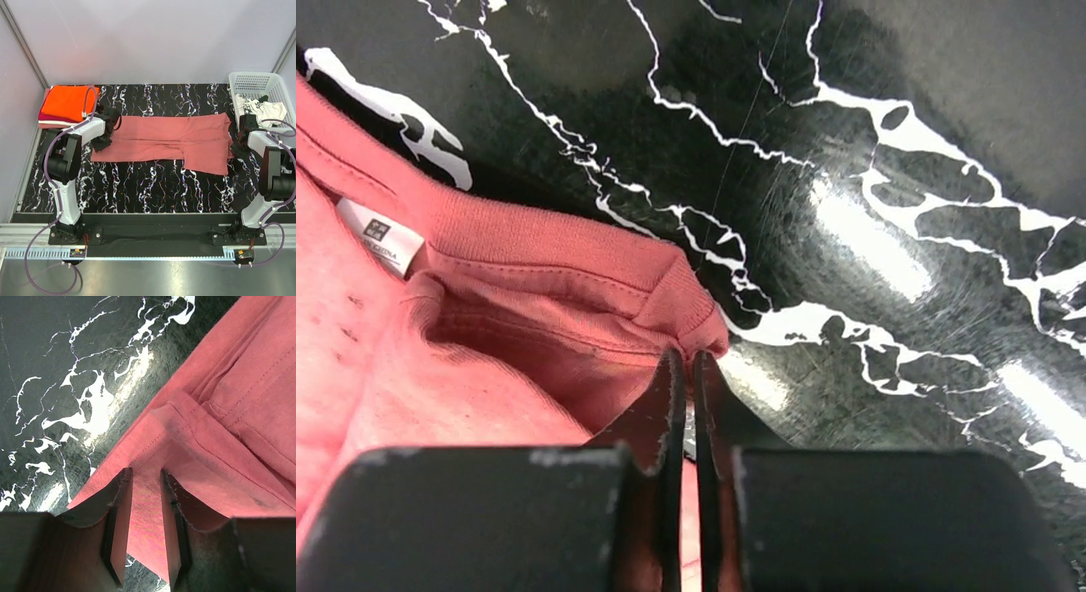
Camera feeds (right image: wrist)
In image terms, is the white label at pixel (380, 235) left of the end effector? Write 1 for yes and 0 for no.
Answer:
1
How far away from the viewer does the white label at pixel (380, 235) sit?
Answer:
0.143 m
